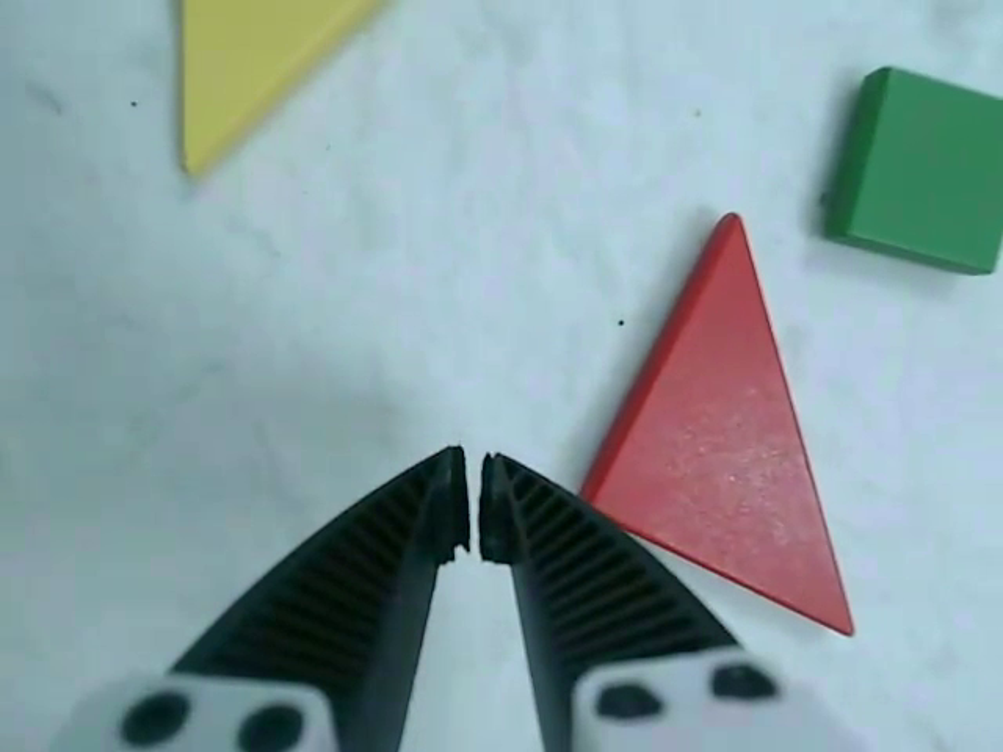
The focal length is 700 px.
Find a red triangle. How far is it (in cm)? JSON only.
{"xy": [727, 455], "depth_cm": 14.2}
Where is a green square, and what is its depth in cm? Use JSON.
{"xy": [925, 168], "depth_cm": 13.6}
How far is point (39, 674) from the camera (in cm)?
14.7
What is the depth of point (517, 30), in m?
0.139
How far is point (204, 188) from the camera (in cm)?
13.9
